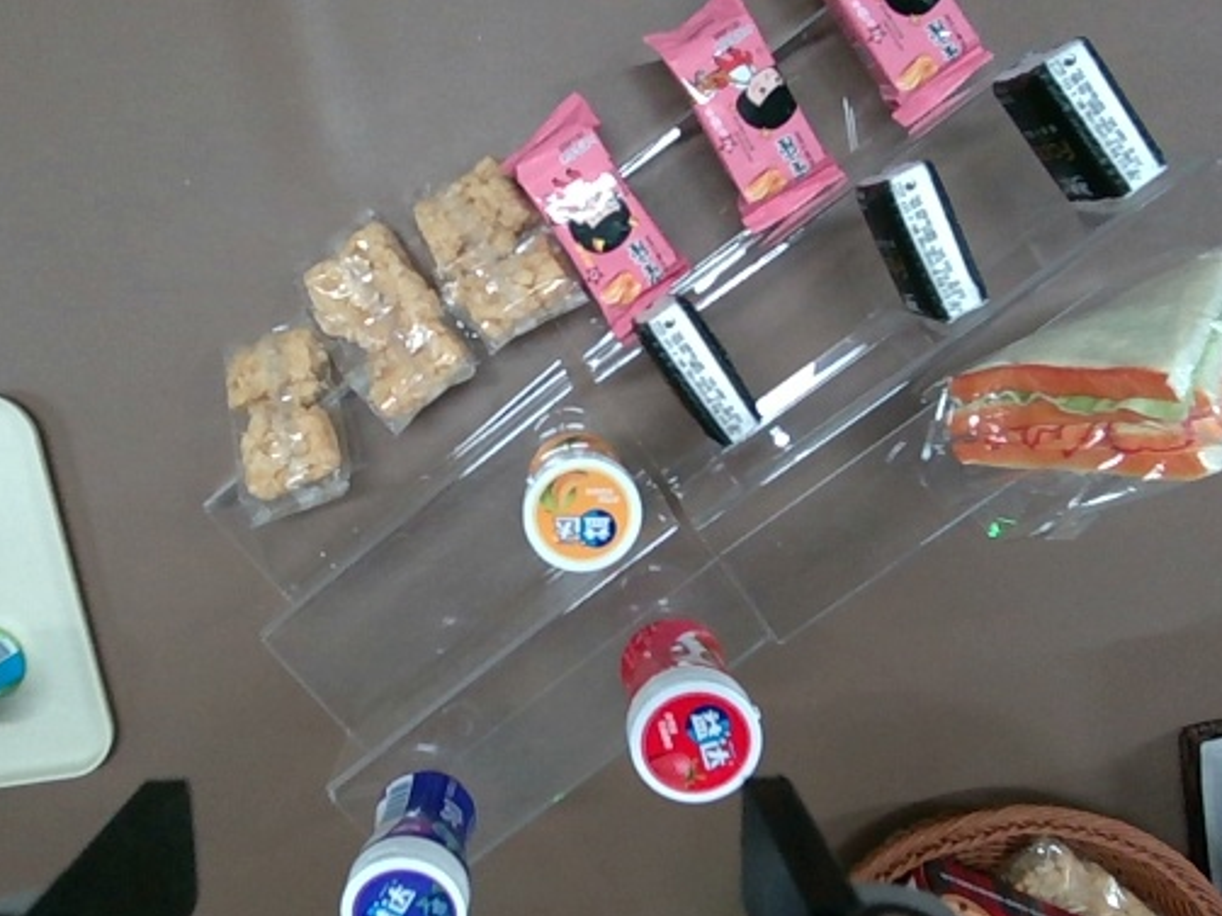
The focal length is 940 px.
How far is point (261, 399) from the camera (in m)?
0.564
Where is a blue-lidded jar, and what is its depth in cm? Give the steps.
Location: (409, 883)
Endpoints: (357, 859), (467, 881)
Size in the image = √((467 − 357)² + (881 − 859)²) = 112 px
Actual size ≈ 4.8 cm
Depth = focal length × actual size / size in the image = 940 × 4.8 / 112 = 40.3 cm
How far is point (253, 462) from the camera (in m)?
0.552
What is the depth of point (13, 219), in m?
0.583
